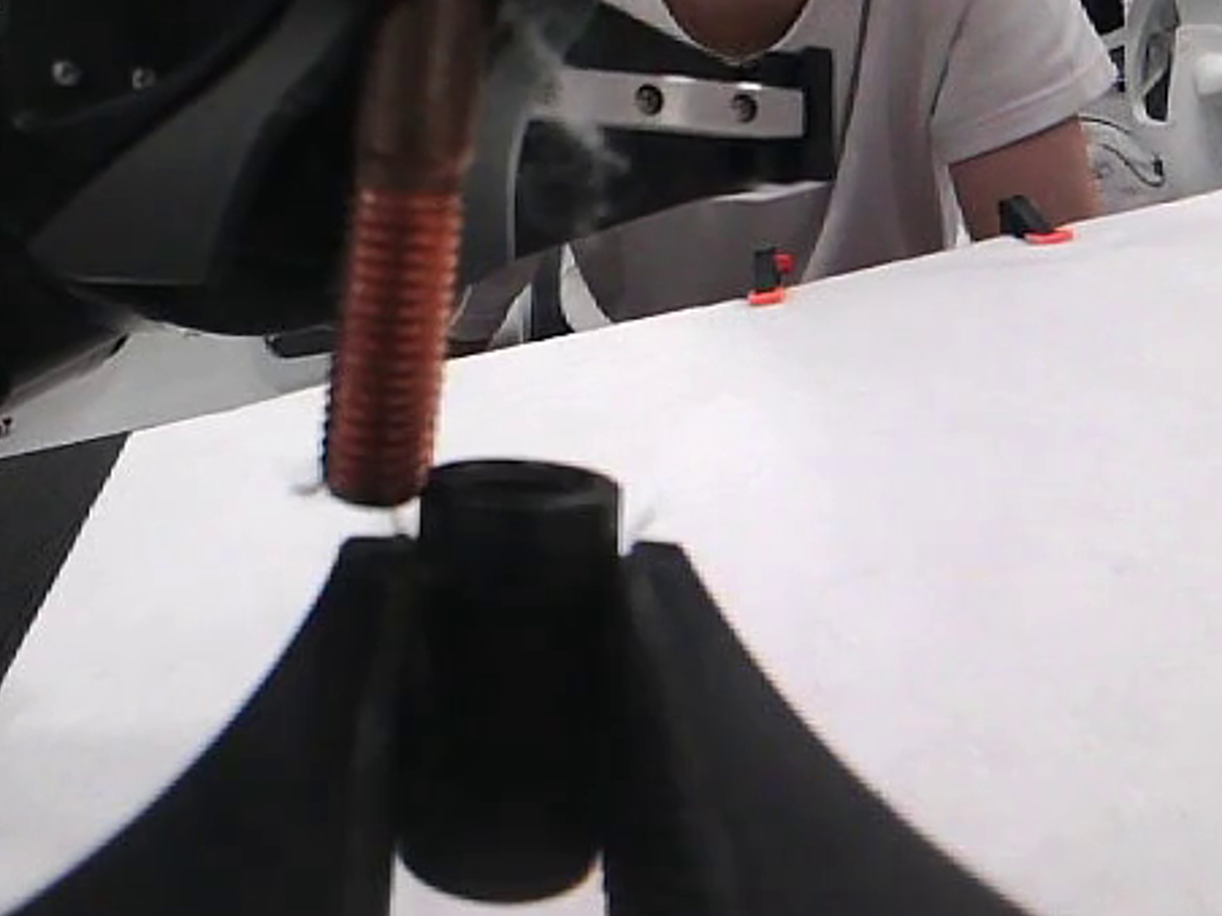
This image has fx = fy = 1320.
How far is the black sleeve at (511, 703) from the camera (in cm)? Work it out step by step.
Actual span: about 3.4 cm
Edges: (494, 904), (532, 461)
Span in pixels = sqrt((532 - 494)^2 + (904 - 461)^2) = 445 px
Distance from the camera = focal length * actual span / span in pixels = 1320 * 3.4 / 445 = 10.1 cm
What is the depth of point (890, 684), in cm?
34.8
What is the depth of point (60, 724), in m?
0.41
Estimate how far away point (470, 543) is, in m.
0.10
